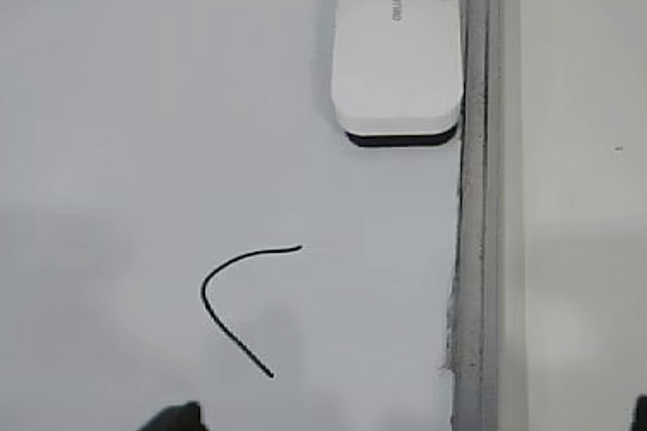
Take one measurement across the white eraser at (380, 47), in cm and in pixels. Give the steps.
Actual size ≈ 6.1 cm
Endpoints: (334, 47), (461, 47)
Size in the image = 461 - 334 = 127 px
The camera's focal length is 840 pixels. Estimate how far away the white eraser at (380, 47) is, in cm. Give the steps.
Depth = focal length * actual size / size in the image = 840 * 6.1 / 127 = 40.3 cm
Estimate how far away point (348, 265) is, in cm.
36.2
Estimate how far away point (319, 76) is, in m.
0.431
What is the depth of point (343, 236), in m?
0.372
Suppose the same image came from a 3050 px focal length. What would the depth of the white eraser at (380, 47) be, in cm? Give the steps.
Depth = focal length * actual size / size in the image = 3050 * 6.1 / 127 = 146.5 cm
